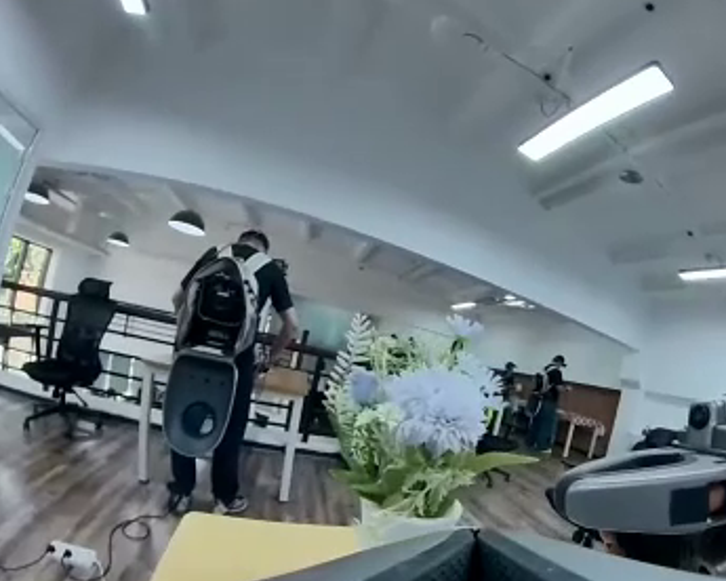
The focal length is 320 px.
Between the point at (354, 108) and the point at (632, 276), the one that lies farther from the camera is the point at (632, 276).
In the real scene, the point at (354, 108) and the point at (623, 211) are separated by 3.58 meters, point to point.
The scene depth at the point at (594, 323) is 3.97 meters.
